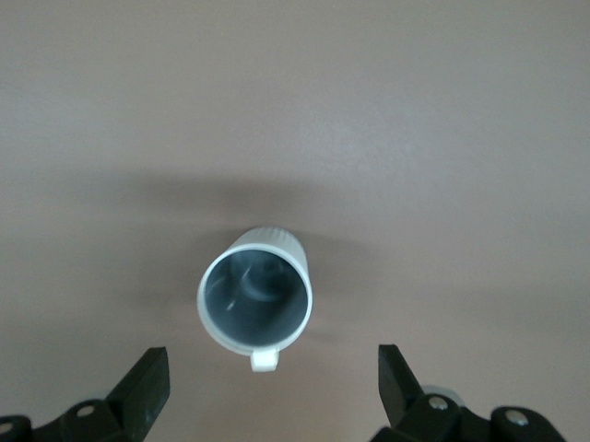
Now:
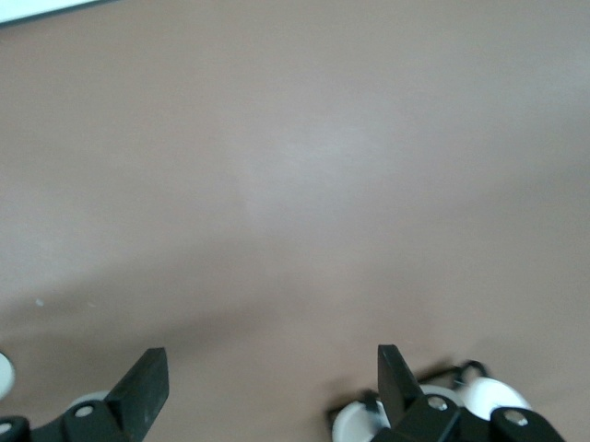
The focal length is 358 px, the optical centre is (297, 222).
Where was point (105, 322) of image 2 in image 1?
out of view
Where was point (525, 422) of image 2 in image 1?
on the gripper
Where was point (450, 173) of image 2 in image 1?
[458, 259]
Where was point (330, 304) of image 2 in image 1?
[205, 359]
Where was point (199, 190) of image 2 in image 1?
[82, 126]
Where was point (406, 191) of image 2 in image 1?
[379, 255]
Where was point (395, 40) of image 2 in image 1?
[467, 20]
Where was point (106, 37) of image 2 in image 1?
out of view
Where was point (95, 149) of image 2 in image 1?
out of view
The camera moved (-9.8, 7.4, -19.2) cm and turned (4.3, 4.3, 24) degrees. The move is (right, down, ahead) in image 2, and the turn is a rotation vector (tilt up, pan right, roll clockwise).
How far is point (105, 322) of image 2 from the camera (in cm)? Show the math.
In image 1: out of view, so can't triangulate
Estimated depth ≈ 50.5 cm
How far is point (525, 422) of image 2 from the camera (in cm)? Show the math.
In image 1: it moves with the camera, so can't triangulate
Estimated depth ≈ 9.2 cm
